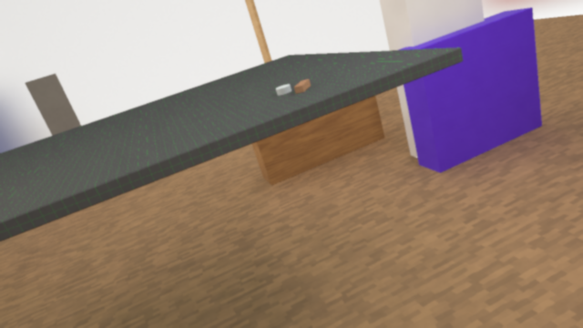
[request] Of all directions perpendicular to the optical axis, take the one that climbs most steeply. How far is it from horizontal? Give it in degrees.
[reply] 70°
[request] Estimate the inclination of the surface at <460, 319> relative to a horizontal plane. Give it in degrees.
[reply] 0°
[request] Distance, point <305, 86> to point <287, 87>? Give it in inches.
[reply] 2.1 in
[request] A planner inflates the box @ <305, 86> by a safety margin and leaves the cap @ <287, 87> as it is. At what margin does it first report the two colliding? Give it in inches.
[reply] 1.1 in
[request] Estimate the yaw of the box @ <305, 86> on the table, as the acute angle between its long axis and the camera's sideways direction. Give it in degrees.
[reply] 71°
